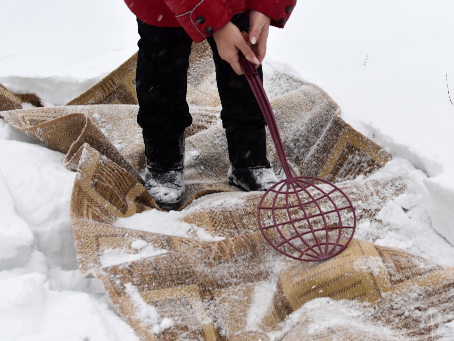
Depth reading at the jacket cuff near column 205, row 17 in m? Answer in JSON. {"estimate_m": 1.77}
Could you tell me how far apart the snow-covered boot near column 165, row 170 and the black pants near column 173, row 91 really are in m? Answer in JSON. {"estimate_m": 0.28}
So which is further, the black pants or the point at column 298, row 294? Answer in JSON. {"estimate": "black pants"}
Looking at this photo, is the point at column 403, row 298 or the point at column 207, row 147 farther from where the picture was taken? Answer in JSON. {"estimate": "point at column 207, row 147"}
